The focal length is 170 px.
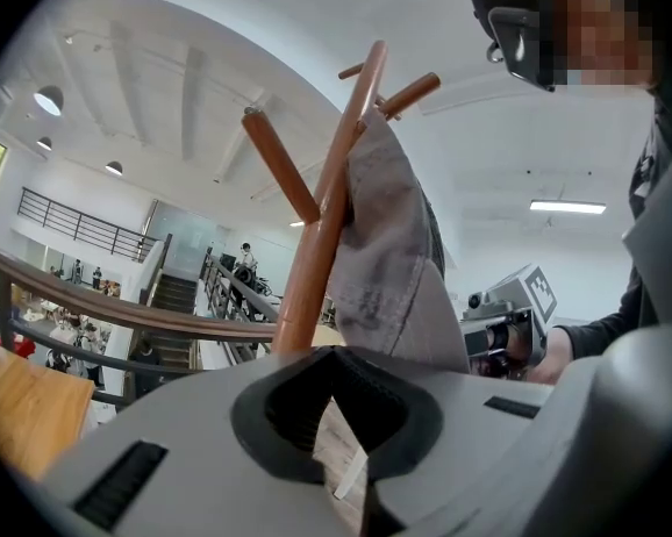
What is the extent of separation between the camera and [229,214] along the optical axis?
197.13 inches

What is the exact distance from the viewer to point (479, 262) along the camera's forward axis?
292.9 centimetres

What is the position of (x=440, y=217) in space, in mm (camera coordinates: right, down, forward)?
(1357, -652, 2045)

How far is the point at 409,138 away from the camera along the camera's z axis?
55.16 inches

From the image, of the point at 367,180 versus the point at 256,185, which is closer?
the point at 367,180

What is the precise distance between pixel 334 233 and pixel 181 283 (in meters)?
6.105

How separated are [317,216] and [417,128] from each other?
7.322 ft

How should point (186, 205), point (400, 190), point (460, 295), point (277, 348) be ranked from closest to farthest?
point (400, 190) < point (277, 348) < point (460, 295) < point (186, 205)

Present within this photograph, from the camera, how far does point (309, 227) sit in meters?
0.134

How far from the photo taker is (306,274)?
12.9 centimetres

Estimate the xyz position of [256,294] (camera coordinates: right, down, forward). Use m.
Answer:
(-0.621, 0.208, 1.301)

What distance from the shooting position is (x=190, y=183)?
3.809m

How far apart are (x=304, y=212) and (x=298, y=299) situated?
6.6cm

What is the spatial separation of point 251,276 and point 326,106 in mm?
1745

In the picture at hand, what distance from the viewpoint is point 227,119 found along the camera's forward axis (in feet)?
7.532

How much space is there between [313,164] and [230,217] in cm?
366.5

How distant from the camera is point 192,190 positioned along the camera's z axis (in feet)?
12.952

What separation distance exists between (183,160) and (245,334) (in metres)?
5.669

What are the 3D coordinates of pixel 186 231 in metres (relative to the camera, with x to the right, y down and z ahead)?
(-4.629, -1.096, 4.420)

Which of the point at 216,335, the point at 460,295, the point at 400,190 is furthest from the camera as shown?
the point at 460,295

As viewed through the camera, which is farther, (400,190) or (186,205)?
(186,205)

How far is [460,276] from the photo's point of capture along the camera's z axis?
3119 mm

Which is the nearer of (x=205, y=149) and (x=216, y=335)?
(x=216, y=335)
